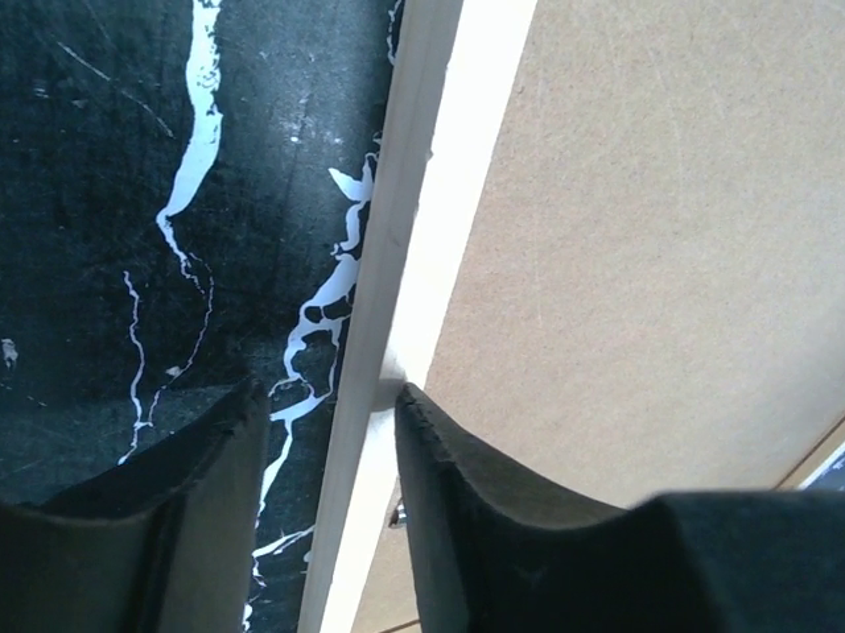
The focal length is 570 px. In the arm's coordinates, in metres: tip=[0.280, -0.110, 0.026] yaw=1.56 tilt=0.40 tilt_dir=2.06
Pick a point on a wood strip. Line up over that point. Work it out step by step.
Wood strip: pixel (462, 38)
Where the gripper would land: (313, 357)
Gap right in the picture ≈ 0.025 m
Gap up in the picture ≈ 0.083 m
Picture right, in the arm's axes = (cos(yaw), sin(yaw)) = (cos(1.56), sin(1.56)) = (0.011, 1.000)
Picture up, in the arm's axes = (-sin(yaw), cos(yaw)) = (-1.000, 0.011)
Move = gap right × picture right + gap up × picture up = 0.025 × (0.011, 1.000) + 0.083 × (-1.000, 0.011) = (-0.083, 0.026) m
Target = tip + move = (0.280, -0.110) + (-0.083, 0.026) = (0.197, -0.084) m
Distance to move = √((-0.083)² + 0.026²) = 0.087 m
Lined up before moving (within 0.02 m)? 0.087 ≥ 0.02, so no
